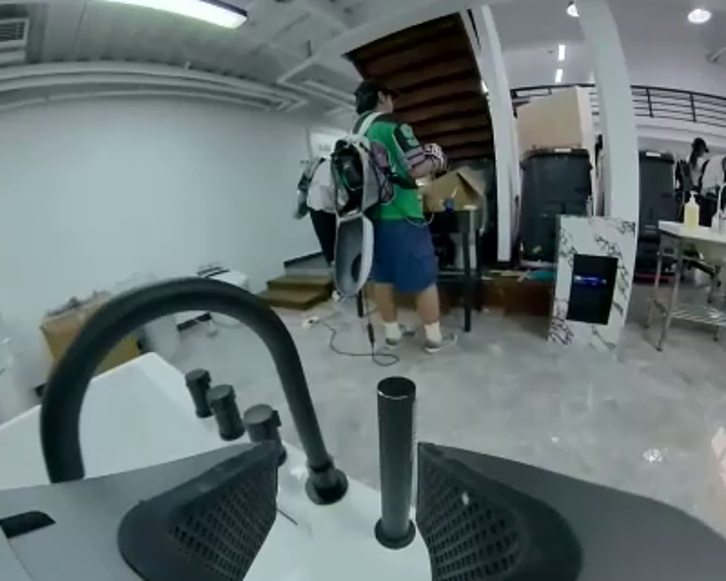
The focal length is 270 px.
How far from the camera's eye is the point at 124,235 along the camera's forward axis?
207.0 centimetres

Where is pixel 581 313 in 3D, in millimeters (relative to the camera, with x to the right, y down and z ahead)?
(1407, 123, 1537)

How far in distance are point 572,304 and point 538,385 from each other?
634 millimetres

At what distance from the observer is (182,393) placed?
52.7 centimetres

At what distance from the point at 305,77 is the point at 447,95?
1.751 m

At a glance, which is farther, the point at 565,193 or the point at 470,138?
the point at 470,138

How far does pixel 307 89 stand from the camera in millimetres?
3106

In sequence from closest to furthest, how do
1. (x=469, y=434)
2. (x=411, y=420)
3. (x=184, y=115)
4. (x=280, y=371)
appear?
(x=411, y=420), (x=280, y=371), (x=469, y=434), (x=184, y=115)

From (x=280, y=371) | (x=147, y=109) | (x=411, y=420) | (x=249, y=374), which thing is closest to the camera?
(x=411, y=420)

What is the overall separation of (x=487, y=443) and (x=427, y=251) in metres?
1.024

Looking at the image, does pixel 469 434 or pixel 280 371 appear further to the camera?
pixel 469 434

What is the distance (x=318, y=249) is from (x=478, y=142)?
292.2 centimetres

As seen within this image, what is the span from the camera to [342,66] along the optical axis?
9.033ft

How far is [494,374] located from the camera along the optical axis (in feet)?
4.757

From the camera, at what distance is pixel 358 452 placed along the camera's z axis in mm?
1046

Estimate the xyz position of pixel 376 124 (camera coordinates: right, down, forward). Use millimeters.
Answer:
(83, -872, 1344)

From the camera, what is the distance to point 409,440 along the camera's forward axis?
0.195 metres

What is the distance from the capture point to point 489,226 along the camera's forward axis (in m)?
2.527

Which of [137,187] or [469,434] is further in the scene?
[137,187]

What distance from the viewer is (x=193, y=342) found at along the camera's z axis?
2294 millimetres

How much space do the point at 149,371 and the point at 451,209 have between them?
1.993 m

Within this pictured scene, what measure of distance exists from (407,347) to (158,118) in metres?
3.328

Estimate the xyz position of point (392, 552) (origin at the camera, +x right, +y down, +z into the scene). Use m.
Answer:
(0.039, 0.280, 0.224)
